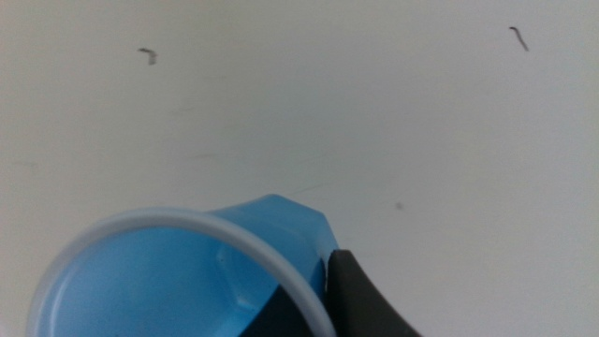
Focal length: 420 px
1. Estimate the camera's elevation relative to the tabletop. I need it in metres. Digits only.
0.258
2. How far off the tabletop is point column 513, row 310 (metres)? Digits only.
0.000
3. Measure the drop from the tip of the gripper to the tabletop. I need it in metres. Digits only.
0.139
